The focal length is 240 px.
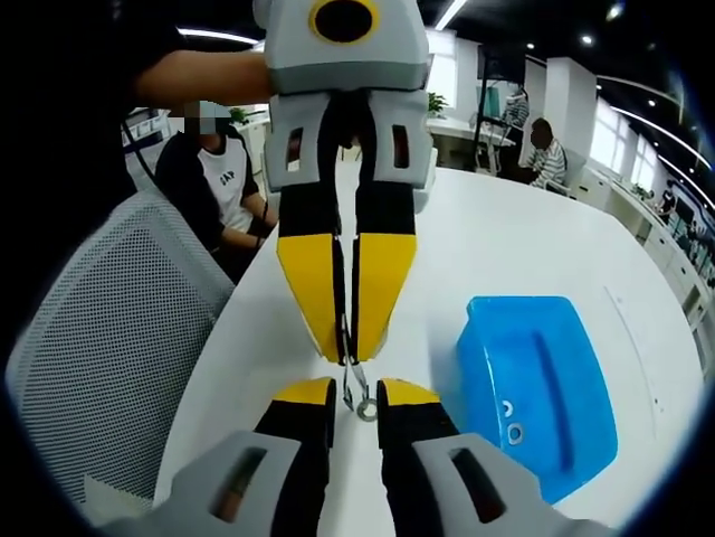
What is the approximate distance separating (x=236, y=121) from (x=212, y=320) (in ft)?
12.136

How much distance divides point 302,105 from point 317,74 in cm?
1.8

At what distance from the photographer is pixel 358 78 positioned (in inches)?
3.35

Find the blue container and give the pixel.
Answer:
(581,370)

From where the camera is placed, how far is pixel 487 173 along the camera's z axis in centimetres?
187.7

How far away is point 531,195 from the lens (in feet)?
1.664

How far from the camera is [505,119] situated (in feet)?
3.949

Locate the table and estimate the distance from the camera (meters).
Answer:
(503, 247), 0.313 meters

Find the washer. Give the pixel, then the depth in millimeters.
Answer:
(368,411), 156 millimeters

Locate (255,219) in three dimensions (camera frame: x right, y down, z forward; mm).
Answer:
(-394, -201, 814)

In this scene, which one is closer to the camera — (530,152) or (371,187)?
(371,187)

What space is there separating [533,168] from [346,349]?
2370 millimetres

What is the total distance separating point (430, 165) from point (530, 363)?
206 millimetres

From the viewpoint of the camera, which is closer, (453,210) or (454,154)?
(453,210)

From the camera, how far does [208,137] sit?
0.500 meters

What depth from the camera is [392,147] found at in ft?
0.293

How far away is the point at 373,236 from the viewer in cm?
8.2

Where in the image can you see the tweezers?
[354, 382]

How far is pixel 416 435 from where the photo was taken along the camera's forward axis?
0.200 ft

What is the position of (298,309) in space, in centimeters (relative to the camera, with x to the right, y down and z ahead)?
(-6.1, 3.6, 23.1)
